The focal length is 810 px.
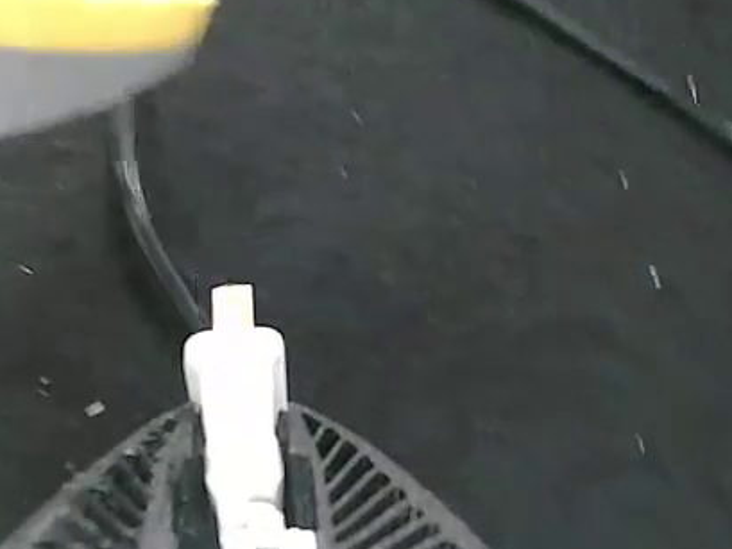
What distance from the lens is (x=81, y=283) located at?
0.631 ft

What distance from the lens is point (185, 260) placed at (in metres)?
0.20

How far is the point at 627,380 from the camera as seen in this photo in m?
0.21

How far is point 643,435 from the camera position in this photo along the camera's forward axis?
205 mm

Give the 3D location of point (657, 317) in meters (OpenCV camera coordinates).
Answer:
(0.075, 0.011, 0.217)

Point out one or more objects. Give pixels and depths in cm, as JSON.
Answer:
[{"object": "plug", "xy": [237, 387], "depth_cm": 12.1}]

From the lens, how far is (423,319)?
0.20 metres

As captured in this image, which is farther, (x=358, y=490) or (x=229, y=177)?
(x=229, y=177)

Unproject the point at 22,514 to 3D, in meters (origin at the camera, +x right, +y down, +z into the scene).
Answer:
(-0.076, 0.053, 0.172)

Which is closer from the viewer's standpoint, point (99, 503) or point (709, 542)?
point (99, 503)

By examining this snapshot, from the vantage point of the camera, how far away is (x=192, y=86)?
8.50 inches

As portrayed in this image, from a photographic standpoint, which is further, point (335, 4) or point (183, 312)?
point (335, 4)

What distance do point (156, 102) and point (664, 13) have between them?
0.499 ft

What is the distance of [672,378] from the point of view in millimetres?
212

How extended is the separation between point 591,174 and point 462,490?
0.10m

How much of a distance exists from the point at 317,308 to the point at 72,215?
0.07 metres

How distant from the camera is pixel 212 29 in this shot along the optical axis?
0.22 m
